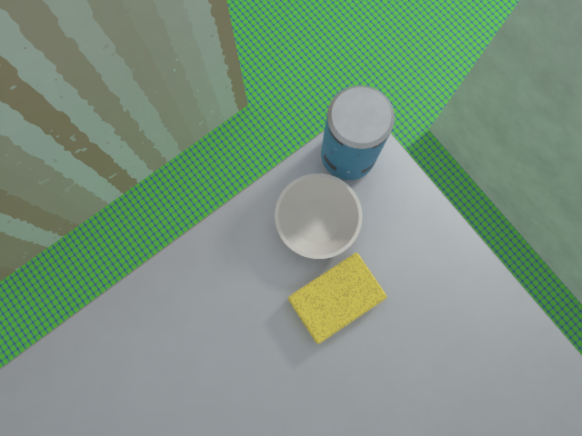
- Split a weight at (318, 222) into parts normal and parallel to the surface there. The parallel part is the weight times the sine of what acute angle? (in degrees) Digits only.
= 0
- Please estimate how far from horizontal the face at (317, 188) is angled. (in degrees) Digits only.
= 58
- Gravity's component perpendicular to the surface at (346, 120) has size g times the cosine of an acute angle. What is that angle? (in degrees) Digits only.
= 0
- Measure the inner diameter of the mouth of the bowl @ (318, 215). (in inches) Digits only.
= 3.5
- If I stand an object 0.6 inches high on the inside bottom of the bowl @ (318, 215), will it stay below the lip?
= Yes.
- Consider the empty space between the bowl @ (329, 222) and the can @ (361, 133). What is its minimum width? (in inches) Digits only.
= 0.3
